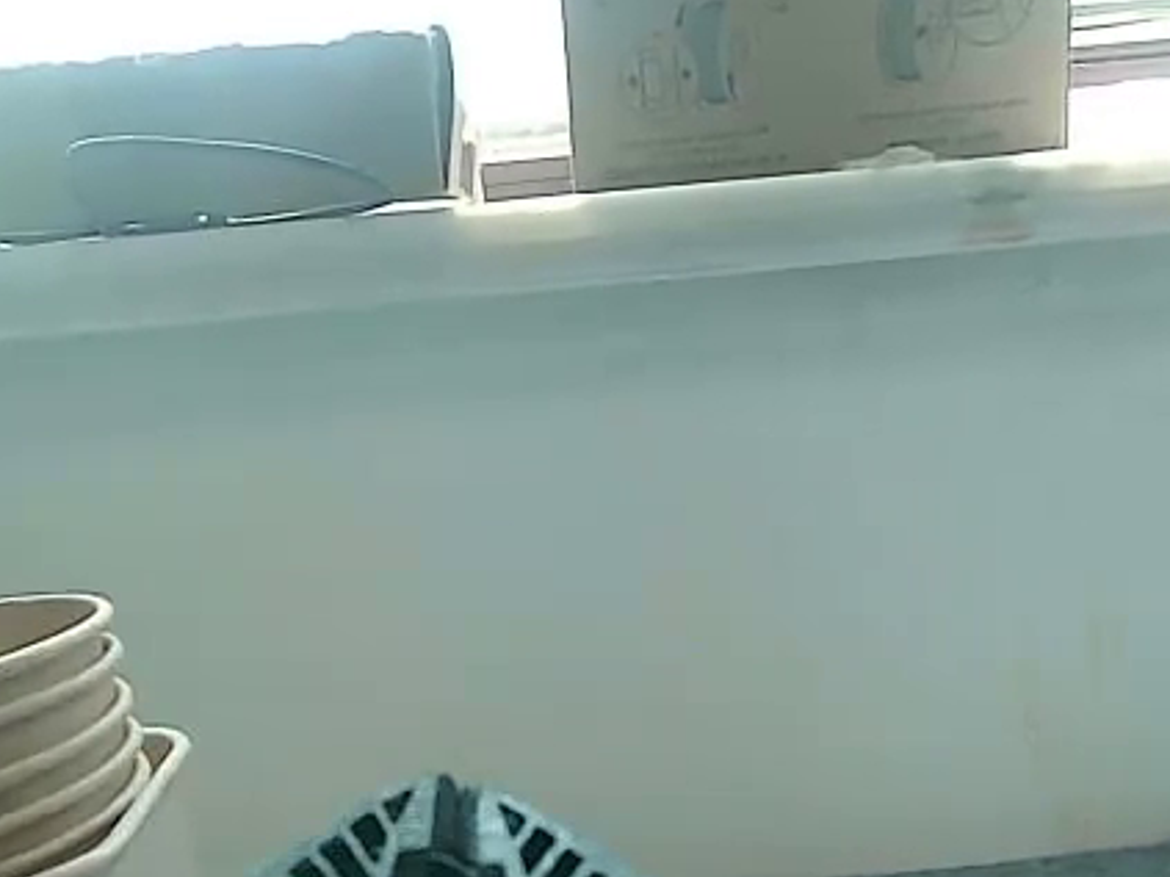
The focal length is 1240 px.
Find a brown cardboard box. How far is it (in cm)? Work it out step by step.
Pixel: (814, 31)
Edges: (565, 48), (1069, 48)
Apparent size = 1069 - 565 = 504 px
Physical size ≈ 18.8 cm
Distance from the camera = focal length × physical size / apparent size = 1240 × 18.8 / 504 = 46.3 cm
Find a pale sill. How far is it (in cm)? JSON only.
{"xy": [731, 197], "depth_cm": 42.4}
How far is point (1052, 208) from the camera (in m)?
0.43
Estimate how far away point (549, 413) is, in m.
0.47
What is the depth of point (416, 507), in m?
0.47
